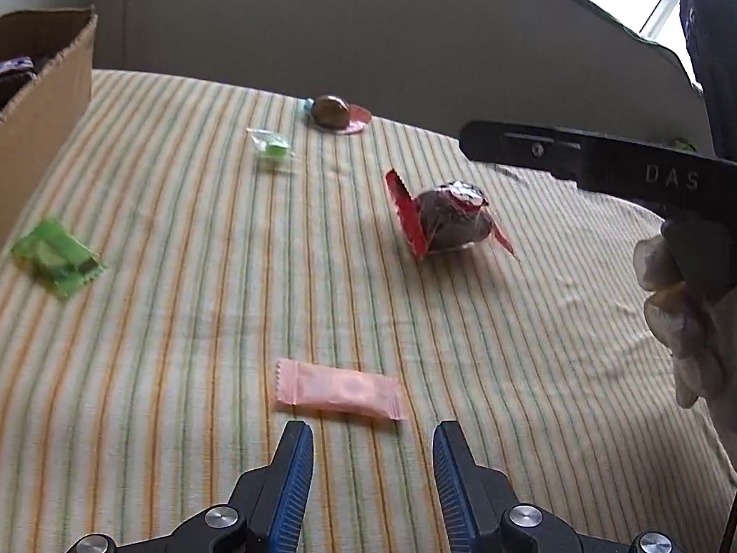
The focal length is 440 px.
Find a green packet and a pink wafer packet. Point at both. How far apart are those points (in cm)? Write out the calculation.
Green packet: pixel (56, 258), depth ≈ 14.5 cm
Pink wafer packet: pixel (339, 390), depth ≈ 16.0 cm
Difference in the image plane ≈ 12.8 cm
Depth difference = 16.0 − 14.5 = 1.5 cm
Straight-line distance = √(difference in the image plane² + depth difference²) = √(12.8² + 1.5²) = 12.9 cm
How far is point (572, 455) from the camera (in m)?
0.183
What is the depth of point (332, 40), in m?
0.579
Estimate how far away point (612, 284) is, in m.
0.297
